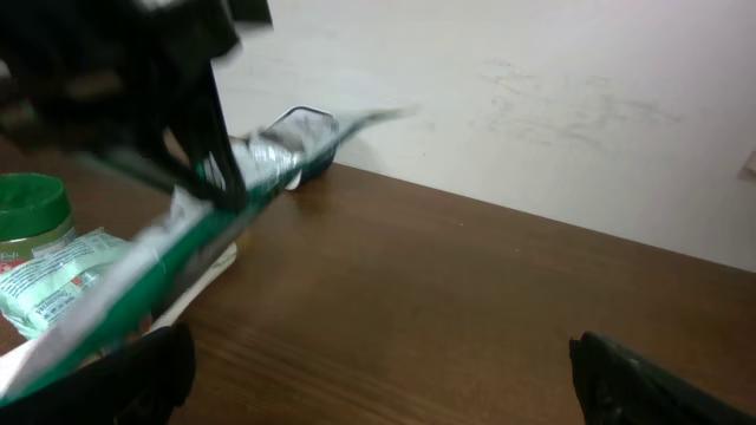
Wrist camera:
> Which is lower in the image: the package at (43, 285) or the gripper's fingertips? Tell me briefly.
The gripper's fingertips are lower in the image.
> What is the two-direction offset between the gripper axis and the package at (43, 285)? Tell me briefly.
The gripper should go 23.4 centimetres left and 8.7 centimetres down.
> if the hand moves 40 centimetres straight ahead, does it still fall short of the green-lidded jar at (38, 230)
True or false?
False.
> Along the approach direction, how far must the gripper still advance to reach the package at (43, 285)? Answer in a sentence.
The forward distance from the fingertips along the tool axis to the package at (43, 285) is 14.8 centimetres.
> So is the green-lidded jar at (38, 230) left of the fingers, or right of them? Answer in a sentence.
From the hand's current position, the green-lidded jar at (38, 230) is to the left.
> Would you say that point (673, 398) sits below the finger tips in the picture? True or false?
True.
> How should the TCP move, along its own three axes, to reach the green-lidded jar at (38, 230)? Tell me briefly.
It's 24.8 centimetres left, 5.8 centimetres down and 17.4 centimetres forward.
